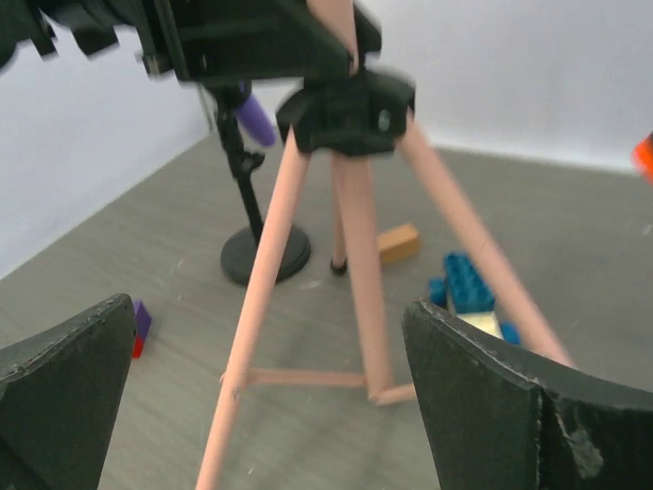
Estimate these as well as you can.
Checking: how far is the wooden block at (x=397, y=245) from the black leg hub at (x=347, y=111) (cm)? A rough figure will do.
33 centimeters
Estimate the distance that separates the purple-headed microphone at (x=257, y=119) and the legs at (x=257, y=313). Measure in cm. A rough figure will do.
31 centimeters
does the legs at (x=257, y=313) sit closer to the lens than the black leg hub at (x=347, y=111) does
nope
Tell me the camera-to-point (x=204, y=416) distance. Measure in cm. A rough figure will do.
41 centimeters
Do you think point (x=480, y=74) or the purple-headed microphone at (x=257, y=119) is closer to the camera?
the purple-headed microphone at (x=257, y=119)
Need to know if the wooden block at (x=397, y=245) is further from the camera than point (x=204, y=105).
nope
